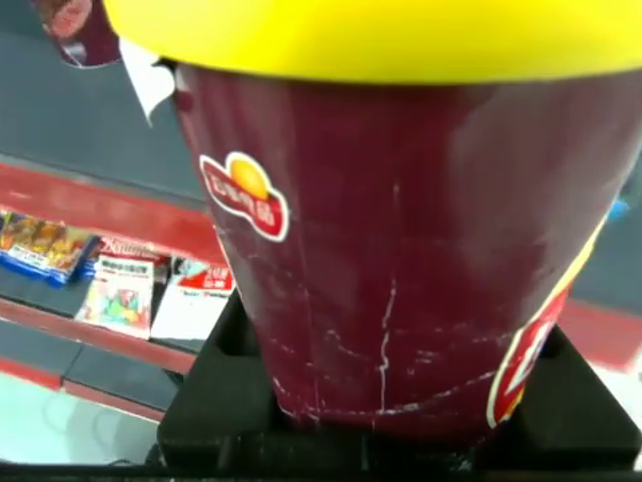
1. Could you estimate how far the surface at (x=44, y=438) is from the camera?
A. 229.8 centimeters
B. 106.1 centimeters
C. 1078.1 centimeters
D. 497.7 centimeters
B
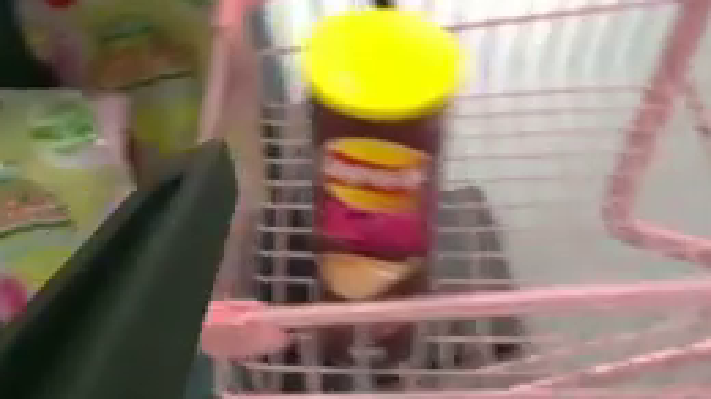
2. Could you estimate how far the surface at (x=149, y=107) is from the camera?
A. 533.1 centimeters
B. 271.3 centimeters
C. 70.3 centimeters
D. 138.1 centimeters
C
